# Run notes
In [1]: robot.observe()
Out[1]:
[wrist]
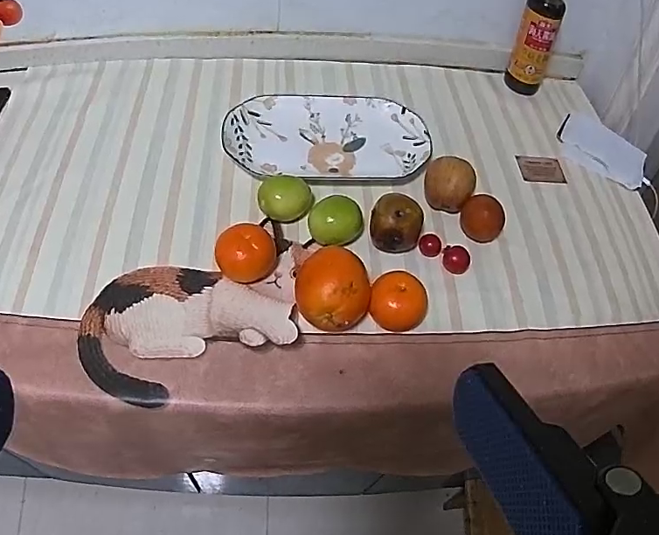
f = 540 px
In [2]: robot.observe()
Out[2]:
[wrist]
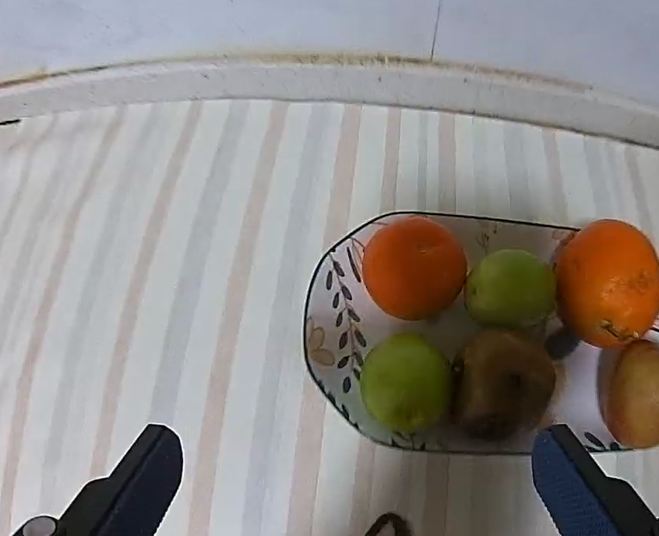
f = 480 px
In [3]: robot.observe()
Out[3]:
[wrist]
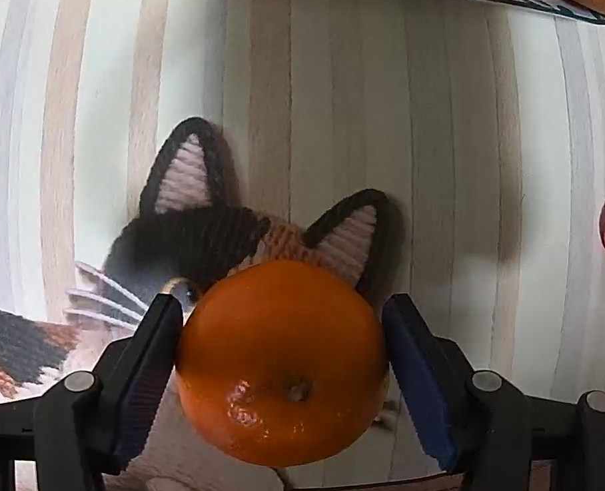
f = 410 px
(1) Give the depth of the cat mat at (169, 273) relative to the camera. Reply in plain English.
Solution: It's roughly 5.5 inches from the lens.
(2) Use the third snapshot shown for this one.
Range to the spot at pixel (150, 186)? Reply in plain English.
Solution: The camera is 5.4 inches from the spot at pixel (150, 186).
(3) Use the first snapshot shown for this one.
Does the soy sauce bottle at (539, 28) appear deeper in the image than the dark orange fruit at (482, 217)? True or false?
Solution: true
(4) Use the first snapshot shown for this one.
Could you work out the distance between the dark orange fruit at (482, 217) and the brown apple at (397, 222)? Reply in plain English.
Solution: About 4.4 inches.
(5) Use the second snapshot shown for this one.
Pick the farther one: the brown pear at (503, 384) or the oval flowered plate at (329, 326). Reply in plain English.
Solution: The oval flowered plate is farther.
